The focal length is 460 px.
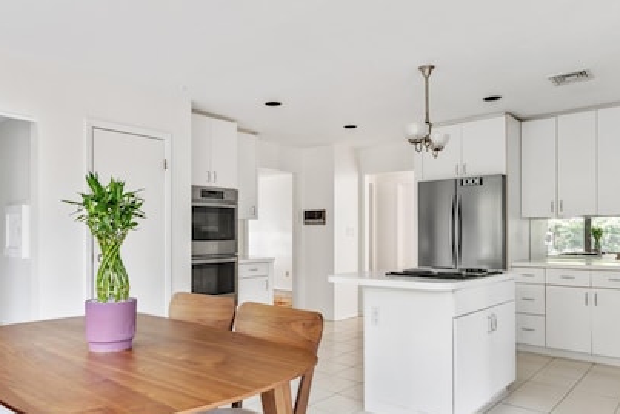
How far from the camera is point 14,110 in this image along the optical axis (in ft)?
10.3

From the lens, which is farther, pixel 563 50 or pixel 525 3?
pixel 563 50

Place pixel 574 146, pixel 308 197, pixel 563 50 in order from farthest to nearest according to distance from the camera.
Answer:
pixel 308 197
pixel 574 146
pixel 563 50

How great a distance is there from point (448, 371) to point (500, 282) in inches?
33.8

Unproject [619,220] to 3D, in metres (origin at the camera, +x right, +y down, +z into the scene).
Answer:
(3.10, 0.15, 4.68)

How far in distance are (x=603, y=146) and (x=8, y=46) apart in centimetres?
492

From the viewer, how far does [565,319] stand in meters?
4.21

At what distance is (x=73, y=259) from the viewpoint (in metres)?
3.34

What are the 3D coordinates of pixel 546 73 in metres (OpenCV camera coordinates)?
(1.79, -1.00, 3.61)

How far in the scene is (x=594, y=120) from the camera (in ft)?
14.7

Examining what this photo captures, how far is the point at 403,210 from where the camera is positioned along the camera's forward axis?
7240mm

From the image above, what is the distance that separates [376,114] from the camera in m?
4.81

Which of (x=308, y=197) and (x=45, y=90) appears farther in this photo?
(x=308, y=197)

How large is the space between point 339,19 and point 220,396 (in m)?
2.27

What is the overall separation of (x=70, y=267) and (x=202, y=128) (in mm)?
1906

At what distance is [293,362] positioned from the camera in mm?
1431

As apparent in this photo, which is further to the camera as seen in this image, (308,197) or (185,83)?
(308,197)

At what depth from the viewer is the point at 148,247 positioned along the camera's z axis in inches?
149

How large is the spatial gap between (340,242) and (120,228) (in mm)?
4733

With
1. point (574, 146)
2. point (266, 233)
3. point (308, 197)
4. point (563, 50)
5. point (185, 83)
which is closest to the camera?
point (563, 50)

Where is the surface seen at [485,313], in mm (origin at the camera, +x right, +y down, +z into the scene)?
(1110, 678, 2896)

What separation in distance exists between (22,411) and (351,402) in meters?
2.47

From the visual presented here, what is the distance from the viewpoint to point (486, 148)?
4.76m
